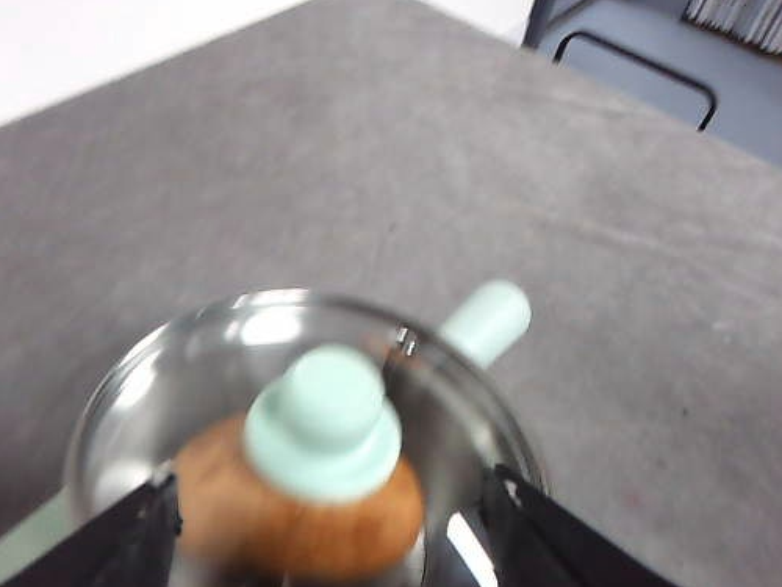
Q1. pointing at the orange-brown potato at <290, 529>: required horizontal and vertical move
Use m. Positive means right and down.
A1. -0.015, 0.073

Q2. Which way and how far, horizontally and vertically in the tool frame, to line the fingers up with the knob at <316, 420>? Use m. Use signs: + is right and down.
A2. -0.006, 0.028

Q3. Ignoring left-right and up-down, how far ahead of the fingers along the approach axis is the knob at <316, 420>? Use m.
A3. 0.077

